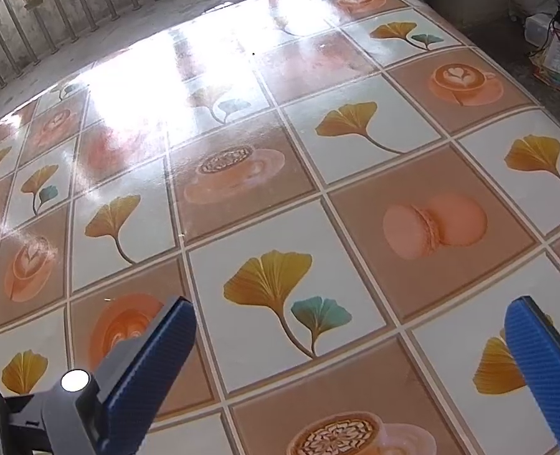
In three-dimensional space, how far apart are the patterned tabletop at pixel (346, 152) and the spot at (367, 369)? Report lengths in centimetres. No need to be exact. Return JSON. Answer: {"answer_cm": 15}
From this vantage point, how far off is the spot at (367, 369)? Report lengths in centimetres. No need to be exact. Return JSON. Answer: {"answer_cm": 17}
For this image, determine the depth of the patterned tabletop at pixel (346, 152). Report lengths in centimetres. No need to be exact. Return JSON. Answer: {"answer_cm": 26}
